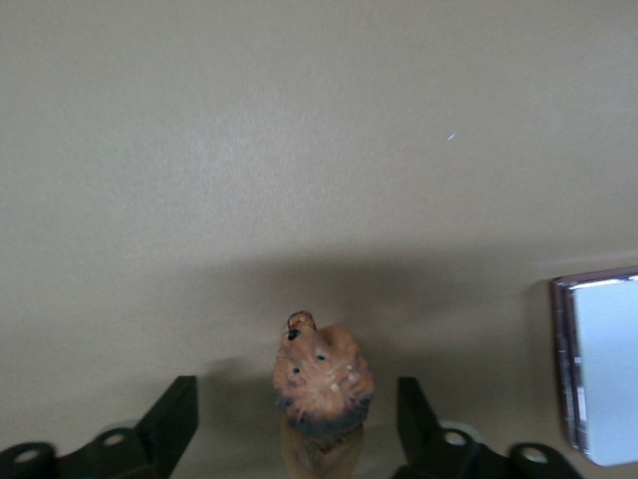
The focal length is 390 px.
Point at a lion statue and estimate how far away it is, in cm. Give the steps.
Location: (321, 383)
Edge pixels: (278, 395), (373, 395)
Span in the image = 373 − 278 = 95 px
Physical span ≈ 3.0 cm
Distance from the camera = focal length × physical span ÷ span in the image = 390 × 3.0 ÷ 95 = 12.3 cm
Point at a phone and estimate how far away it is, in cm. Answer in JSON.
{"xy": [608, 364], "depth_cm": 17.6}
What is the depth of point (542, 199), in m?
0.182
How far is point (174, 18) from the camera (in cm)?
17.1
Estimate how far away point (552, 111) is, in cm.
18.0
